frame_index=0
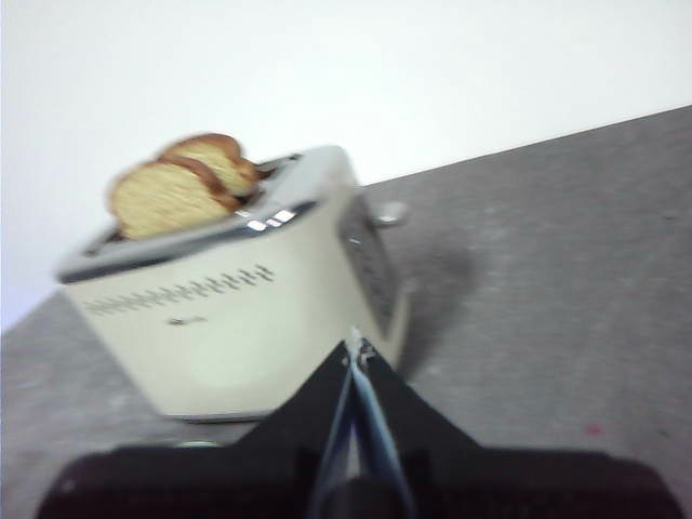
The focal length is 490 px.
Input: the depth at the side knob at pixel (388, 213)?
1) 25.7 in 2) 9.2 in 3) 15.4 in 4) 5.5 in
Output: 3)
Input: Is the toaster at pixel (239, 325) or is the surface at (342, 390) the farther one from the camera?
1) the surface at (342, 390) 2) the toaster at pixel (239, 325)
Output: 2)
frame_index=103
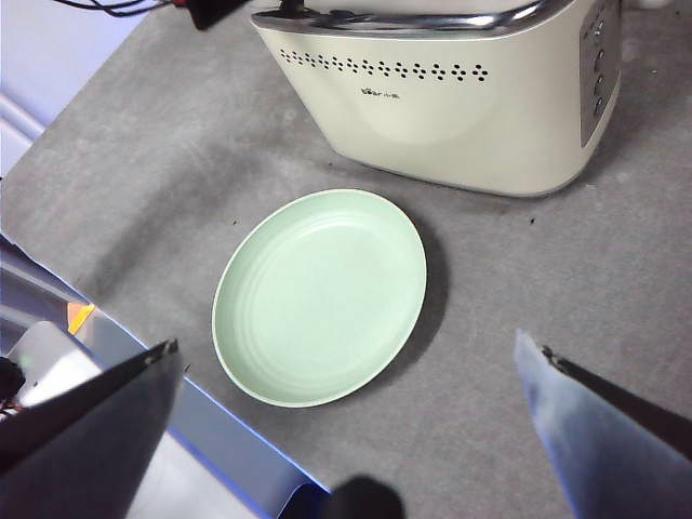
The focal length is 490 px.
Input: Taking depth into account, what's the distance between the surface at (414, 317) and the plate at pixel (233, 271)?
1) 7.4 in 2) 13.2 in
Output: 1)
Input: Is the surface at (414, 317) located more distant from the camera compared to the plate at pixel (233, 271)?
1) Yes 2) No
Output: 2)
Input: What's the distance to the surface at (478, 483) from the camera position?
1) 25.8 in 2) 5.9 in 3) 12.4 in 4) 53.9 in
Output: 3)
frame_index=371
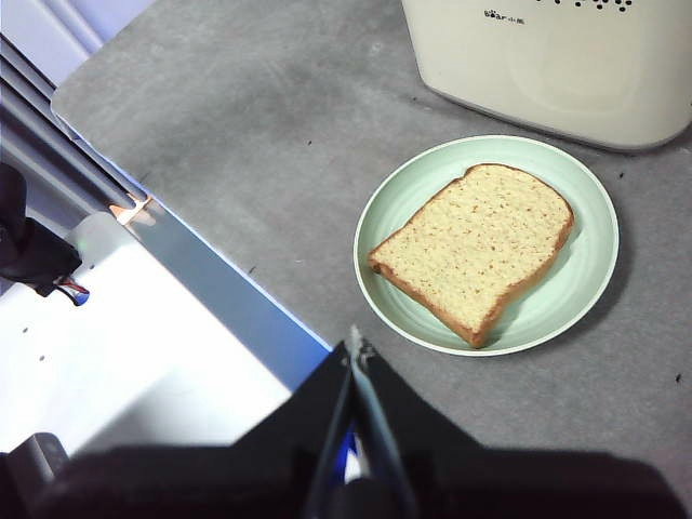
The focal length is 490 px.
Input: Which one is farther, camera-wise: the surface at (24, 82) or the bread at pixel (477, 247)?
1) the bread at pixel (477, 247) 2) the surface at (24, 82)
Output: 2)
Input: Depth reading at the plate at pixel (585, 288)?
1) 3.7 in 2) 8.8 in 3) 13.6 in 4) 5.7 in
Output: 3)
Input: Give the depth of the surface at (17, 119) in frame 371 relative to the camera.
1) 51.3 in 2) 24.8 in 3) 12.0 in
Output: 1)
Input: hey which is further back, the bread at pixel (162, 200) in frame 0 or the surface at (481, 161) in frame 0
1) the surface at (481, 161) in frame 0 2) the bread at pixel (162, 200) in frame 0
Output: 1)
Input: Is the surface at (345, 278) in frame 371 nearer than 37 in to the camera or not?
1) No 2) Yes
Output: 2)
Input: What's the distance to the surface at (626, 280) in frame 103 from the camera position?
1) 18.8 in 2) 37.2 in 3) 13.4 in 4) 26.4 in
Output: 3)
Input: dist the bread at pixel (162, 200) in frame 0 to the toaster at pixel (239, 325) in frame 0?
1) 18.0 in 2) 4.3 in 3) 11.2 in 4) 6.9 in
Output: 2)
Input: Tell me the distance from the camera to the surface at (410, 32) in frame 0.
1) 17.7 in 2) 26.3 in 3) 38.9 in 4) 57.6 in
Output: 2)
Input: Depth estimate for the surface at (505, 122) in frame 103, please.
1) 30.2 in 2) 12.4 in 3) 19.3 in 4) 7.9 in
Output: 2)
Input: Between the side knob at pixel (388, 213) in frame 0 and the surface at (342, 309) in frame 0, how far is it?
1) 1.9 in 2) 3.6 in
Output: 2)
